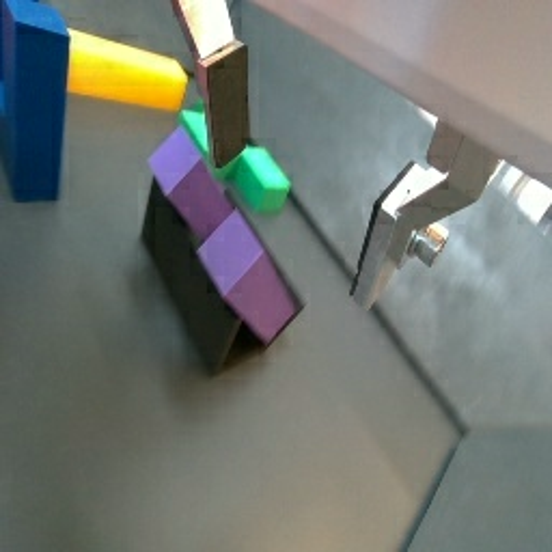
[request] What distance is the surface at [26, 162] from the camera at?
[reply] About 24.1 cm.
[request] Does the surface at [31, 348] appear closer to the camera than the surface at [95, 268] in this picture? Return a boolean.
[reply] True
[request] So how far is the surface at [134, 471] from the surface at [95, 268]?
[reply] About 12.1 cm.
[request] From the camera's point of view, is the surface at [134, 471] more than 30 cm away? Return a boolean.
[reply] False
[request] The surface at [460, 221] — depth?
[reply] About 41.1 cm.
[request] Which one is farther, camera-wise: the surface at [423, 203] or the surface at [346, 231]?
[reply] The surface at [346, 231].
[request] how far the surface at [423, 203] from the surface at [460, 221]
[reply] About 37.2 cm.
